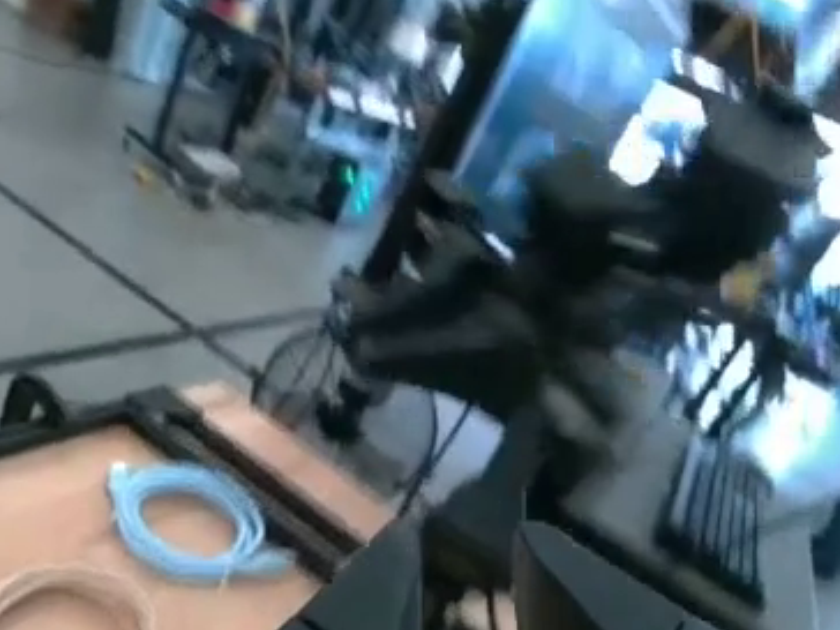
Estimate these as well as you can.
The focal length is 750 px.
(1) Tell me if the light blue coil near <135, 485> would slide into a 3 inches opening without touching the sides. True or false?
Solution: false
